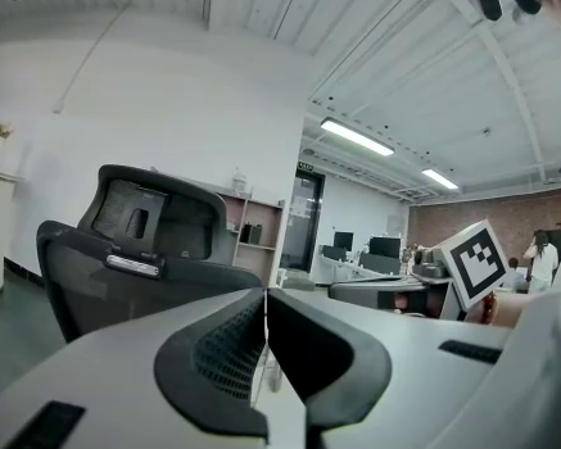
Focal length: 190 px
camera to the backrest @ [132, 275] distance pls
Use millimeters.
272 mm
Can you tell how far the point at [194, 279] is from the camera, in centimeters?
32.1 cm
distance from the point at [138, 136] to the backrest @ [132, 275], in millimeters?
1225 mm
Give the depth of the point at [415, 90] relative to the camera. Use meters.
1.663 m
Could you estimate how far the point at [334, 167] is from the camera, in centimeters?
394.2 cm
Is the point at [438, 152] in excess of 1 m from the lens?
yes
